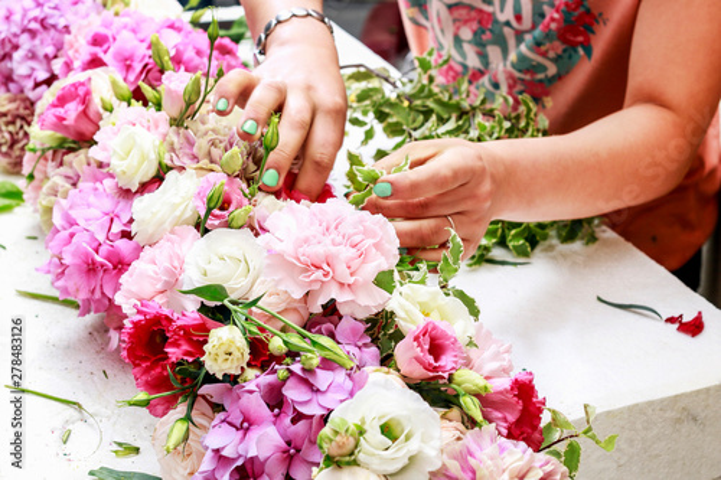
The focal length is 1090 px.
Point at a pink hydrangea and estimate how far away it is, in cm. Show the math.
Location: (136, 48)
Edge pixels: (67, 46), (237, 51)
Apparent span = √((237 - 67)² + (51 - 46)²) = 170 px
Physical span ≈ 14.1 cm
Distance from the camera = focal length × physical span / apparent span = 1090 × 14.1 / 170 = 90.4 cm
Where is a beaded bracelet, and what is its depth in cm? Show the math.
Location: (286, 19)
Edge pixels: (255, 43), (316, 10)
Apparent span = √((316 - 255)² + (43 - 10)²) = 69 px
Physical span ≈ 5.9 cm
Distance from the camera = focal length × physical span / apparent span = 1090 × 5.9 / 69 = 93.2 cm
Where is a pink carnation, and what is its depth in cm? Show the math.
Location: (495, 459)
Edge pixels: (443, 454), (567, 469)
Apparent span = √((567 - 443)² + (469 - 454)²) = 125 px
Physical span ≈ 7.0 cm
Distance from the camera = focal length × physical span / apparent span = 1090 × 7.0 / 125 = 61.0 cm
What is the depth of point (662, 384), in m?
0.799
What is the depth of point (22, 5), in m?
0.973
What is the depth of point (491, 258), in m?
0.926
